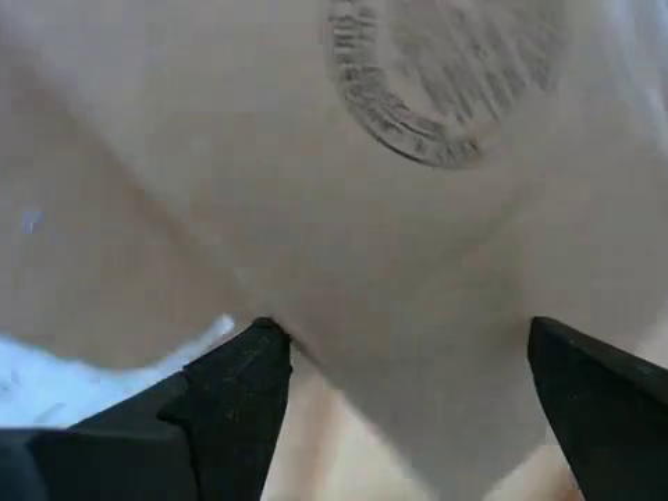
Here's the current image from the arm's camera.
How far is the point at <581, 340> from where the picture was taken? Tell me briefly.
Around 85 millimetres.
What is the Euclidean distance between the point at <273, 443> and the point at <581, 340>? Tell me briefly.
About 66 millimetres, straight-line.
How far would I have to move to get from the point at <219, 436> to the point at <245, 359> in a straight line? Tell me briefly.
That's roughly 15 millimetres.
